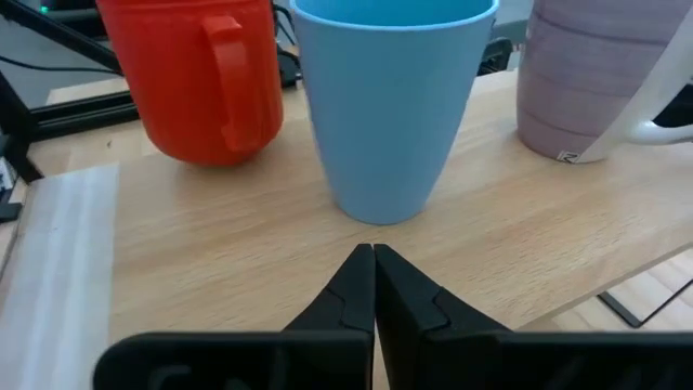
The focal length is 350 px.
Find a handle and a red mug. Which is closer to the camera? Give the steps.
Handle: at (242, 130), depth ≈ 18.3 cm
Red mug: at (193, 44), depth ≈ 15.5 cm
Compare the depths: 15.5 < 18.3
Closer: red mug
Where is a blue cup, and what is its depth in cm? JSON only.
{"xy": [393, 50], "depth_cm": 11.0}
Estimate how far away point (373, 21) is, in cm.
16.6
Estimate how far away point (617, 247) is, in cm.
17.2
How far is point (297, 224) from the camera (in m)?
0.19
